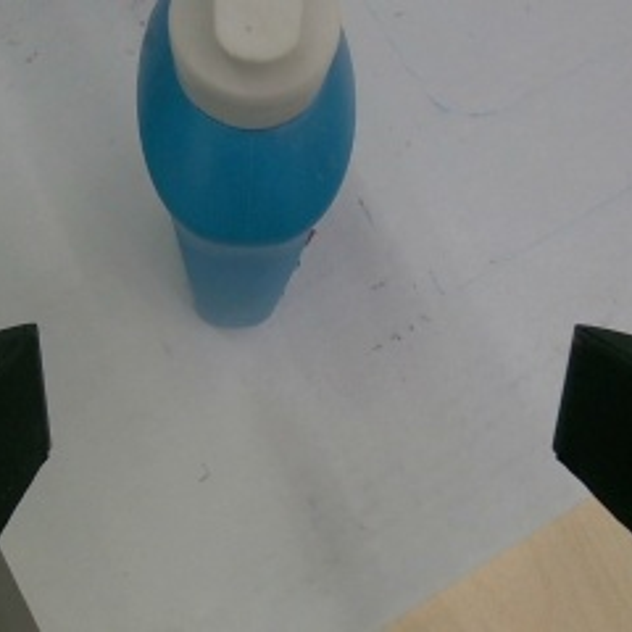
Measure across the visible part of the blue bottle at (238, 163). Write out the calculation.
Real size ≈ 4.6 cm
Edge pixels: (148, 163), (346, 163)
Size in pixels = 346 − 148 = 198 px
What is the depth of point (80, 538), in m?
0.270
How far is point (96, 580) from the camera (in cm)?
26.7
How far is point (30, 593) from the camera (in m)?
0.265
